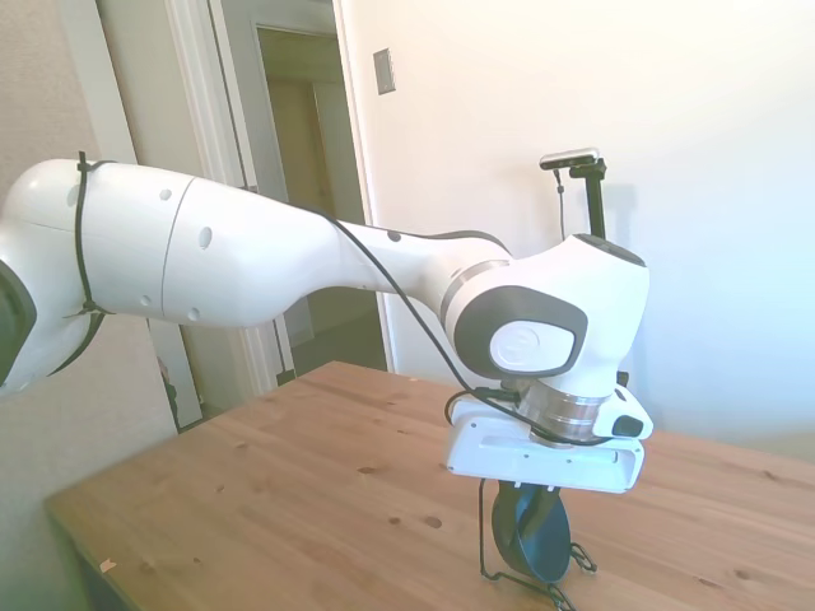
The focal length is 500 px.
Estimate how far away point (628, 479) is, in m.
0.504
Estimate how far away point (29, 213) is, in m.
0.310
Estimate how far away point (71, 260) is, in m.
0.316
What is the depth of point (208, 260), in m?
0.328
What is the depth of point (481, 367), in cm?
40.5
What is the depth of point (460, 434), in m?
0.485
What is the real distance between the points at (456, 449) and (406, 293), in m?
0.162
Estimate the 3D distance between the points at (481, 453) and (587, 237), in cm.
23.0
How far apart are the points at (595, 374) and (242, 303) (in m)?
0.298
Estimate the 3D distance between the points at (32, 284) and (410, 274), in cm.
29.9
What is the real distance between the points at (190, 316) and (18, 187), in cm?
12.9
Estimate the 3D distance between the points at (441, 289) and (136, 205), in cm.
24.7
